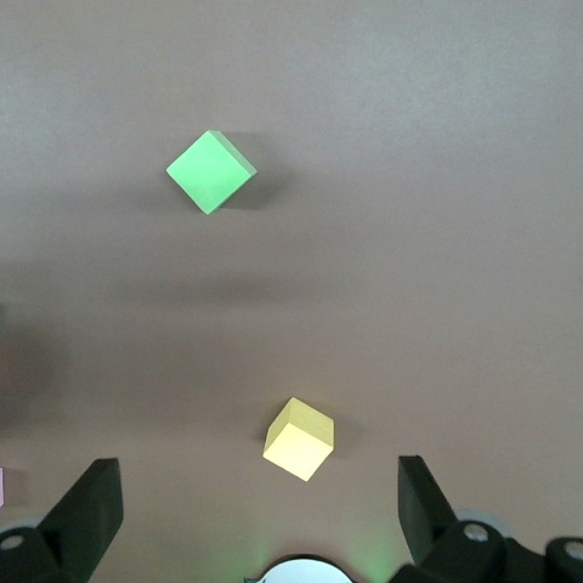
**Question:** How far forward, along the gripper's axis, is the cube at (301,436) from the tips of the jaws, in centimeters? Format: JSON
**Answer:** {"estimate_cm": 37.6}

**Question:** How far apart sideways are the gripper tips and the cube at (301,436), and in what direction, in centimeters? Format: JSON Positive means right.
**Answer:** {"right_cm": 2.6}

